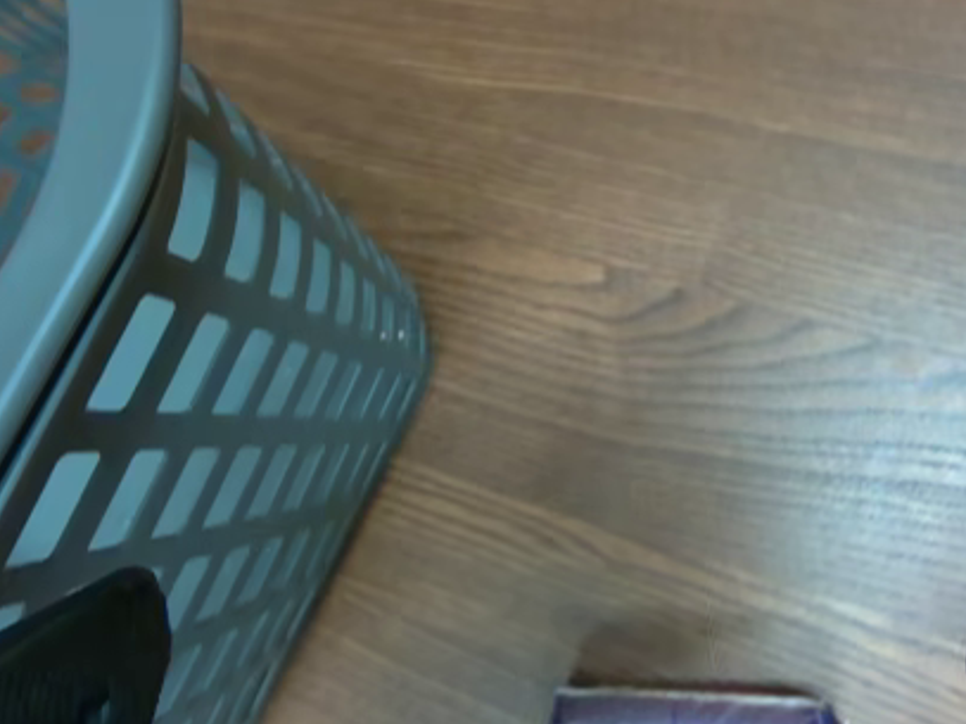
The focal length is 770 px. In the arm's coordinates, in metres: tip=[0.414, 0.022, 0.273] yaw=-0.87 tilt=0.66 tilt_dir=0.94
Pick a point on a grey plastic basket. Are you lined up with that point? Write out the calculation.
Grey plastic basket: at (34, 378)
Where the gripper would land if lowered straight down: (660, 519)
Offset right in the image ≈ -0.084 m
Offset up in the image ≈ 0.030 m
Image right, in the arm's axes = (cos(yaw), sin(yaw)) = (cos(-0.87), sin(-0.87)) = (0.645, -0.764)
Image up, in the arm's axes = (-sin(yaw), cos(yaw)) = (0.764, 0.645)
Move = offset right × image right + offset up × image up = -0.084 × (0.645, -0.764) + 0.030 × (0.764, 0.645) = (-0.031, 0.084) m
Target = tip + move = (0.414, 0.022) + (-0.031, 0.084) = (0.383, 0.106) m
Length of the move = √((-0.031)² + 0.084²) = 0.090 m
Lined up (within 0.02 m)? 0.090 ≥ 0.02, so no
